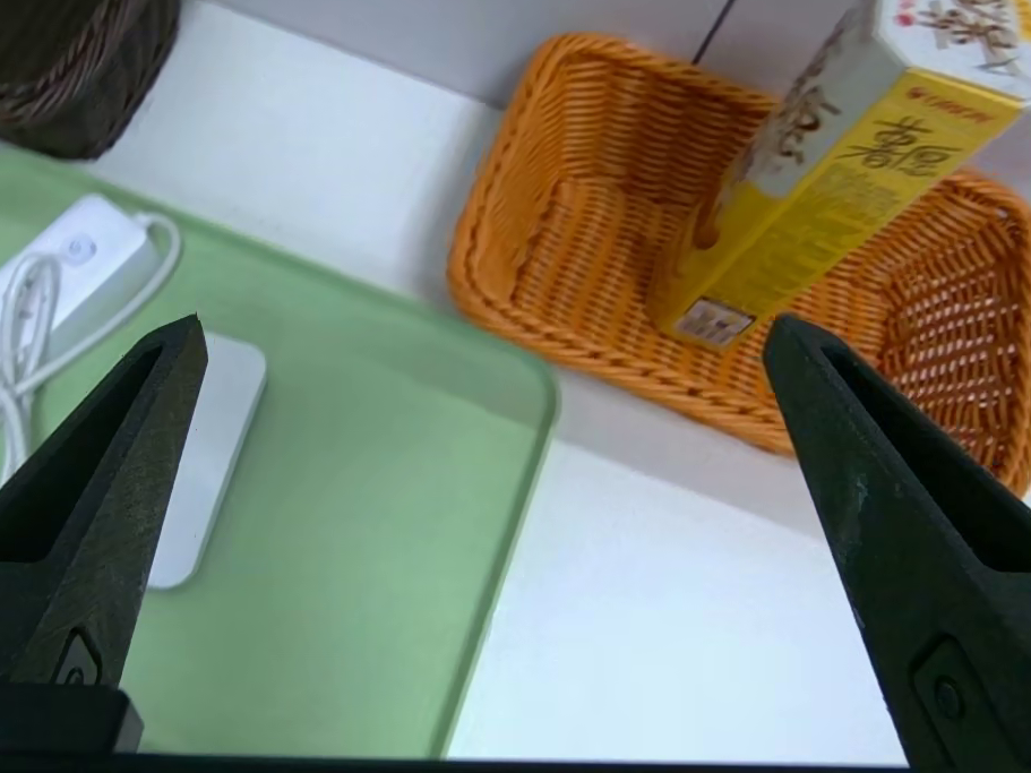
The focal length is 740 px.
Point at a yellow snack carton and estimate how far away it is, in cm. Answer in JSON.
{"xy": [928, 72], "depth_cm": 23.4}
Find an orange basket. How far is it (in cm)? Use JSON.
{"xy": [626, 129], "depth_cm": 44.8}
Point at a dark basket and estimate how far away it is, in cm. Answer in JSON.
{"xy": [18, 44], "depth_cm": 47.1}
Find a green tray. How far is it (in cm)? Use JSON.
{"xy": [300, 658], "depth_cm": 36.3}
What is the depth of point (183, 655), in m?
0.359
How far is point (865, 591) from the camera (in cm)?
8.8
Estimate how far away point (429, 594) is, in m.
0.380
